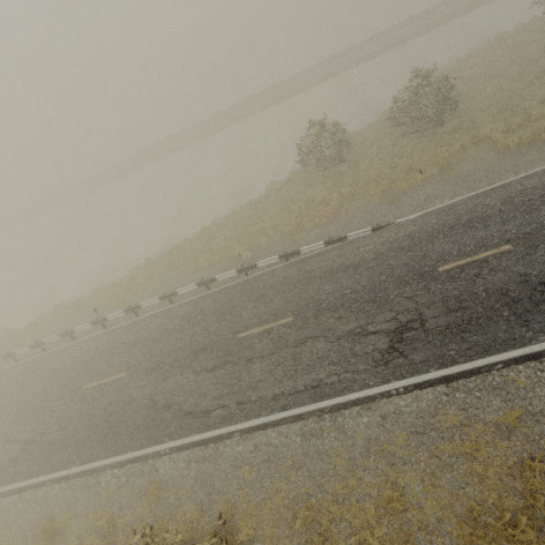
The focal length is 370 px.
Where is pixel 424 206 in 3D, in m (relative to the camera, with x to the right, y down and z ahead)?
(6.33, -2.81, 16.29)

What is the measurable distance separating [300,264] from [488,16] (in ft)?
104

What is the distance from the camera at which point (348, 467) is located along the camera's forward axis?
9493mm

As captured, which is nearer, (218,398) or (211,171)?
(218,398)

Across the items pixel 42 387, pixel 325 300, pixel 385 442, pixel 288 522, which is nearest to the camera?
pixel 288 522

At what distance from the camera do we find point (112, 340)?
17.3 m

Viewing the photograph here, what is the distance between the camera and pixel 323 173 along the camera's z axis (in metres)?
22.2

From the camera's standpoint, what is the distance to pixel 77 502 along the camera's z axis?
11.4m

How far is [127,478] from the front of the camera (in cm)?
1146

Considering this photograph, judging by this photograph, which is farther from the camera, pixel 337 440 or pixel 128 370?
pixel 128 370

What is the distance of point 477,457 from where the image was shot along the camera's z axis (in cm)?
872

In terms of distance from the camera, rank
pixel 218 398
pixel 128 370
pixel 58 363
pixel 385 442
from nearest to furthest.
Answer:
1. pixel 385 442
2. pixel 218 398
3. pixel 128 370
4. pixel 58 363

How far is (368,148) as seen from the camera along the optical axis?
22.7m

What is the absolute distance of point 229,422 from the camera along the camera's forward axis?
37.8 ft

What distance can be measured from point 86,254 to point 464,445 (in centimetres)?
2942

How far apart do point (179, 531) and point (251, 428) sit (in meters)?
3.19

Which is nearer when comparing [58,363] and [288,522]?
[288,522]

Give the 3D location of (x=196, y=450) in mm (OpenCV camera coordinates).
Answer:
(-2386, 5551, 11301)

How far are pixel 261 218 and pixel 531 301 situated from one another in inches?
516

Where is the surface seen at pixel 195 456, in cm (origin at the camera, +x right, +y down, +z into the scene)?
(-240, 568, 1119)
